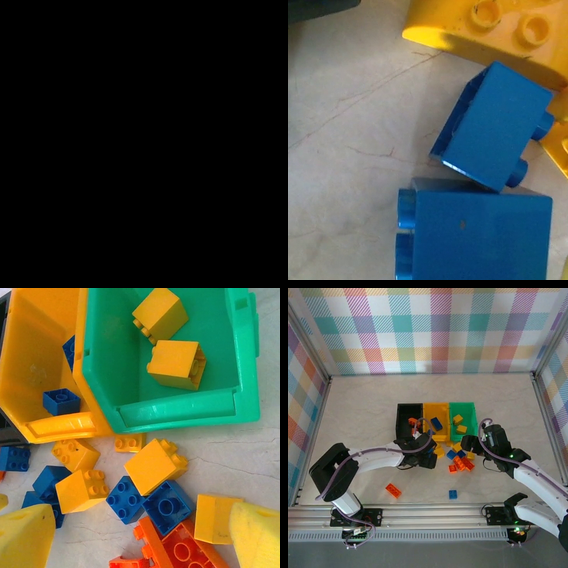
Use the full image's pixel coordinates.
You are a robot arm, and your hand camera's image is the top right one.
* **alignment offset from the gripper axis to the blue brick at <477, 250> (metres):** right: 0.018 / up: 0.012
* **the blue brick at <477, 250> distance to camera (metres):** 0.084
